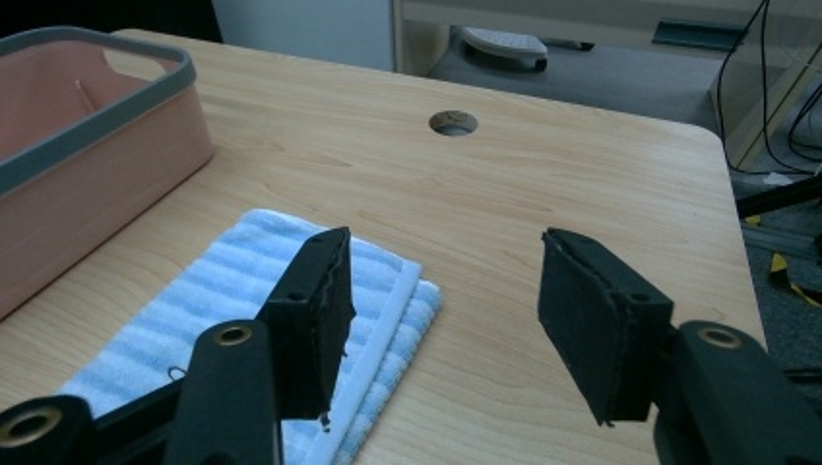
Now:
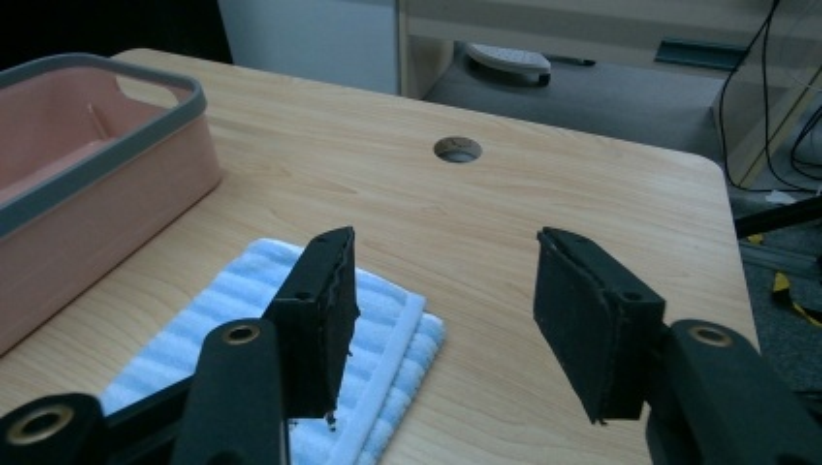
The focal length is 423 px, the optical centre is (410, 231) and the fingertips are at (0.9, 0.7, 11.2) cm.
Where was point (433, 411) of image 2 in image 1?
[430, 375]
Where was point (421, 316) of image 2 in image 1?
[417, 283]
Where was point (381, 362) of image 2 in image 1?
[377, 327]
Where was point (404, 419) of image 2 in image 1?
[400, 383]
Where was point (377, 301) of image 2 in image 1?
[372, 268]
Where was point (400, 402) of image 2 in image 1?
[396, 365]
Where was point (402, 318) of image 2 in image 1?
[397, 285]
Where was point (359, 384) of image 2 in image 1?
[355, 349]
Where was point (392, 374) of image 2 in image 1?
[388, 339]
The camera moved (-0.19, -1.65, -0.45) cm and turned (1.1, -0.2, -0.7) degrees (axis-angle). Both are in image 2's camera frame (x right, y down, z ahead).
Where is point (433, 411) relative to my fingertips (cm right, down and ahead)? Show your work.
In image 1: (430, 375)
Lens distortion: small
Corrected for the turn = (430, 375) rotated by (-1.1, 0.2, 0.7) degrees = (430, 384)
Parallax in y = 384 - 411 = -27 px
Pixels from centre = 384 - 231 = 153 px
Depth = (focal length * move down - pixels from centre * move ahead) / parallax = (423 * (-1.65) - 153 * (-0.45)) / (-27) = (-697.95 - (-68.85)) / (-27) = -629.1 / (-27) = 23.3 cm
Right of the camera = (x - centre x) * depth / focal length = (433 - 410) * 23.3 / 423 = 1.3 cm
Down from the camera = (y - centre y) * depth / focal length = (411 - 231) * 23.3 / 423 = 9.9 cm
Offset = (right, down, depth) - fingertips = (1.3, 9.9, 23.3) - (0.9, 0.7, 11.2) = (0.4, 9.2, 12.1) cm
Would the fingertips close on that exact spot? no
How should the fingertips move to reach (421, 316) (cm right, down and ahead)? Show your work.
In image 1: (417, 283)
Lens distortion: small
Corrected for the turn = (417, 283) rotated by (-1.1, 0.2, 0.7) degrees = (418, 291)
Parallax in y = 291 - 316 = -25 px
Pixels from centre = 291 - 231 = 60 px
Depth = (focal length * move down - pixels from centre * move ahead) / parallax = (423 * (-1.65) - 60 * (-0.45)) / (-25) = (-697.95 - (-27)) / (-25) = -670.95 / (-25) = 26.8 cm
Right of the camera = (x - centre x) * depth / focal length = (421 - 410) * 26.8 / 423 = 0.7 cm
Down from the camera = (y - centre y) * depth / focal length = (316 - 231) * 26.8 / 423 = 5.4 cm
Offset = (right, down, depth) - fingertips = (0.7, 5.4, 26.8) - (0.9, 0.7, 11.2) = (-0.2, 4.7, 15.6) cm
Would the fingertips close on that exact spot? no
